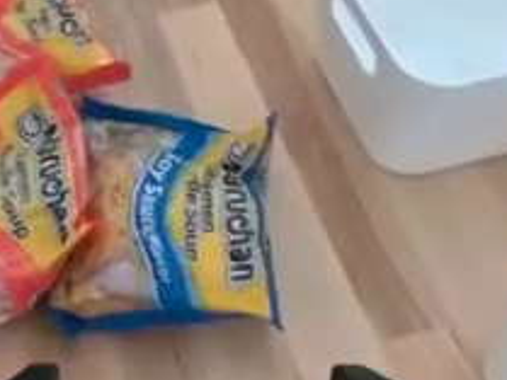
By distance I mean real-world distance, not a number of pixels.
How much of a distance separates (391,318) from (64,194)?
0.594ft

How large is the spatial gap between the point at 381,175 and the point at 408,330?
10.0 centimetres

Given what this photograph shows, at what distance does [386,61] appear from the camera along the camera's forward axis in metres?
0.424

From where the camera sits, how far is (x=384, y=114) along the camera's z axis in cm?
44.5

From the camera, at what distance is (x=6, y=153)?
0.404 meters

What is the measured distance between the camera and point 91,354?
38.8cm

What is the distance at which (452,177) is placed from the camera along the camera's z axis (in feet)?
1.579

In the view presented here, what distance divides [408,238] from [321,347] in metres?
0.087

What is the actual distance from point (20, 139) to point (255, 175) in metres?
0.127

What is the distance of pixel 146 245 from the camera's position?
0.384 metres

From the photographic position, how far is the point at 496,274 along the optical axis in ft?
1.455

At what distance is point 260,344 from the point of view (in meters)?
0.403

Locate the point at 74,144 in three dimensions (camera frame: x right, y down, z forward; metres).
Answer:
(-0.094, -0.024, 0.403)

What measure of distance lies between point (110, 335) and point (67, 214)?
6.7 centimetres

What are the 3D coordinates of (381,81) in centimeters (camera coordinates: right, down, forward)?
(6.5, -5.6, 43.5)

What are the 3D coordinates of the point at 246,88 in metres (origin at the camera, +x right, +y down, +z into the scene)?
(-0.007, -0.064, 0.511)

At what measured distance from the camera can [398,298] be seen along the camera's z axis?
0.428 metres
